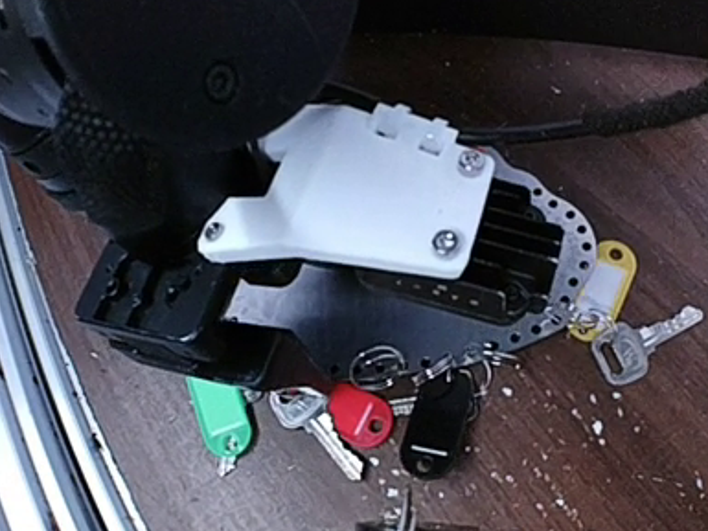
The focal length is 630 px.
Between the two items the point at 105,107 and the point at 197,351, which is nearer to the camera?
the point at 105,107

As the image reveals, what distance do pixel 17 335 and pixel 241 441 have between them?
0.153 m

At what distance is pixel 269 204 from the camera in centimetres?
15.9

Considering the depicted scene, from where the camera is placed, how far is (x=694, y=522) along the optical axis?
207mm

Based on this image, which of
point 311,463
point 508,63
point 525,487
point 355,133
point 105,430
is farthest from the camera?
point 508,63

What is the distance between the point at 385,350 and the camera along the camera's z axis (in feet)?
0.863

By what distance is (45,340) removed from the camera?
30.5cm

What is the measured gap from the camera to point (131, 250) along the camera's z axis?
183 millimetres

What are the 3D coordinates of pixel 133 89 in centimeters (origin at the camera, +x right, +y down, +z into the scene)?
(-2.9, -2.3, 7.7)

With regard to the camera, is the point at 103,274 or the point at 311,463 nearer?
the point at 103,274

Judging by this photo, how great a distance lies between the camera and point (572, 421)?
23.5 centimetres

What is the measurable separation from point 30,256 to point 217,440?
168 millimetres

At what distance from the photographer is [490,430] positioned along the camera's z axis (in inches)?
9.51

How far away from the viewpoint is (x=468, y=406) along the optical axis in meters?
0.243

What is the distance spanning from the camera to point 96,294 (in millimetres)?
199

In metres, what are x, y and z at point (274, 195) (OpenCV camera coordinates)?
(-0.020, -0.018, 0.159)

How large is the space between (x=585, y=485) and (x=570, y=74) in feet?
0.677

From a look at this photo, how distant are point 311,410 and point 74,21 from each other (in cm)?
21.1

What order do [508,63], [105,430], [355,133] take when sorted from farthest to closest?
[508,63] > [105,430] > [355,133]

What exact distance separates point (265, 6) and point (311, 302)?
198 mm

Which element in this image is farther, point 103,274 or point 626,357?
point 626,357

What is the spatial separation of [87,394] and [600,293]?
245 mm

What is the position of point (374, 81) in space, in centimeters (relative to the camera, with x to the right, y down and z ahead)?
(1.0, -9.9, 32.9)
